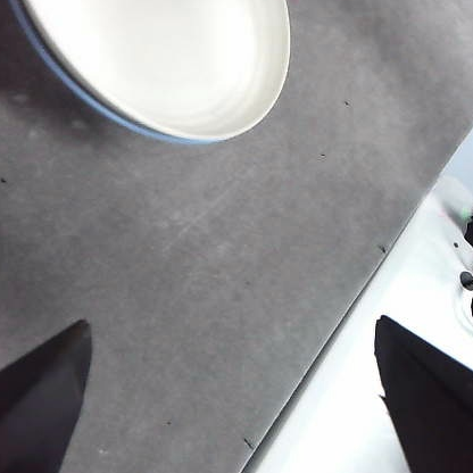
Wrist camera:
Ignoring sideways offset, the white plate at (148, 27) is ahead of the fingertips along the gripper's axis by 27 cm.
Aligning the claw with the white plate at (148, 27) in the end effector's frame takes 6 cm left and 6 cm up.
